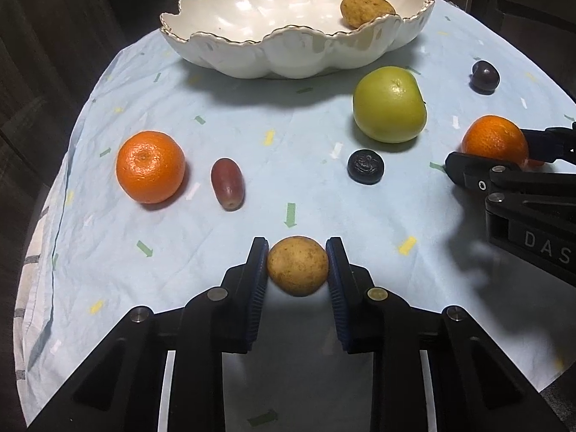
(1) If y increases upward from the bottom of the image, is the y of the yellow-brown oval fruit located at (358, 7) minus the y of the small round tan fruit located at (296, 262) positive or negative?
Solution: Positive.
(2) Is `depth(the yellow-brown oval fruit located at (358, 7)) - depth(the small round tan fruit located at (296, 262))` negative or positive?
Solution: Positive.
